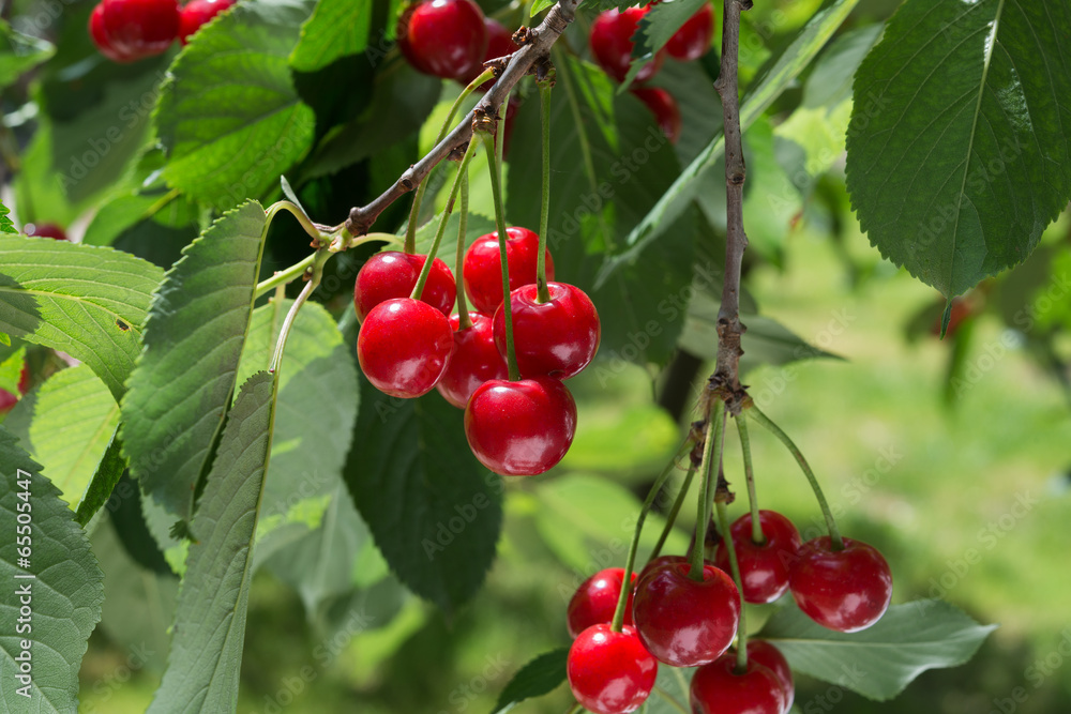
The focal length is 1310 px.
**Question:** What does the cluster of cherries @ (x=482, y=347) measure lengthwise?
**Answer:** ~0.049 meters

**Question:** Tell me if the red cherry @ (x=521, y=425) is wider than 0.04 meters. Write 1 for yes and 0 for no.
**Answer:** 0

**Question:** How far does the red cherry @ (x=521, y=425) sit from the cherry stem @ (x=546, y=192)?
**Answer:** ~0.045 meters

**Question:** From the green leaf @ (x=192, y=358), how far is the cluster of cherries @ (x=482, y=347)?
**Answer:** ~0.056 meters

